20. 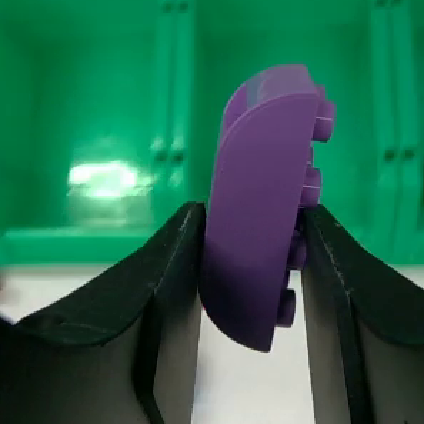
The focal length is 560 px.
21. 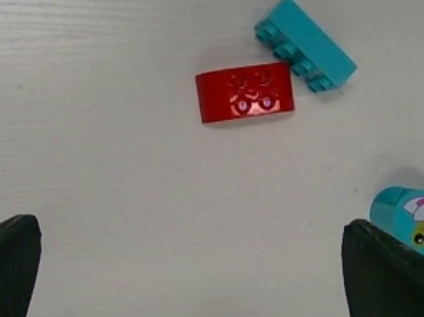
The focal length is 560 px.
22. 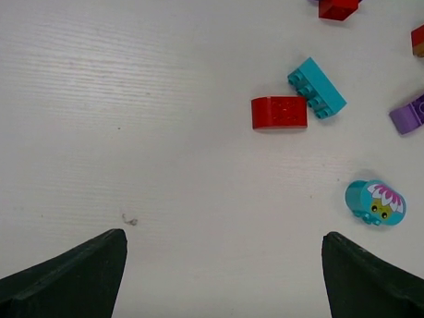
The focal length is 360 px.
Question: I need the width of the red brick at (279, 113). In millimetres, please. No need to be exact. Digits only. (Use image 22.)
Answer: 32

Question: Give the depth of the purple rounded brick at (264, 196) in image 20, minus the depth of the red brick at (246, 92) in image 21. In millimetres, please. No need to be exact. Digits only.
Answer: -225

